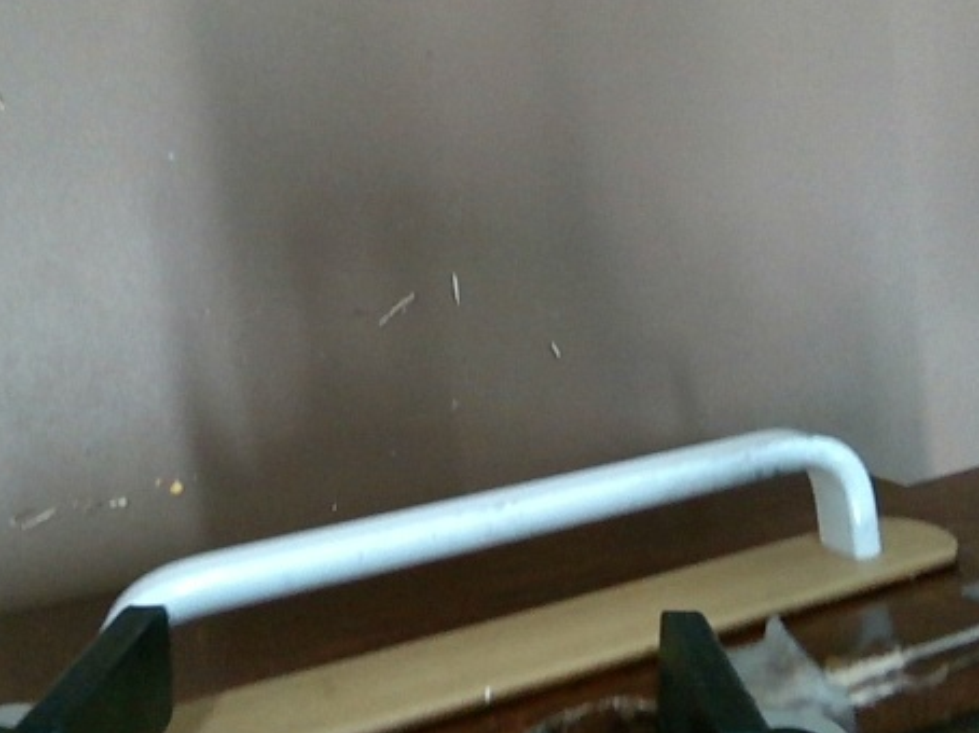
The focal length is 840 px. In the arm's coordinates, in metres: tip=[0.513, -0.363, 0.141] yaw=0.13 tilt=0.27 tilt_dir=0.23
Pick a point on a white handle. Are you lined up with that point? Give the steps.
White handle: pixel (505, 512)
Where the gripper would land: (334, 462)
Offset right in the image ≈ 0.024 m
Offset up in the image ≈ 0.016 m, after correcting for the viewing angle (in raw pixels, the point is below the landing spot)
Image right, in the arm's axes = (cos(yaw), sin(yaw)) = (cos(0.13), sin(0.13)) = (0.992, 0.130)
Image up, in the arm's axes = (-sin(yaw), cos(yaw)) = (-0.130, 0.992)
Move = offset right × image right + offset up × image up = 0.024 × (0.992, 0.130) + 0.016 × (-0.130, 0.992) = (0.022, 0.019) m
Target = tip + move = (0.513, -0.363) + (0.022, 0.019) = (0.535, -0.344) m
Length of the move = √(0.022² + 0.019²) = 0.029 m
Lined up (within 0.02 m)? 0.029 ≥ 0.02, so no
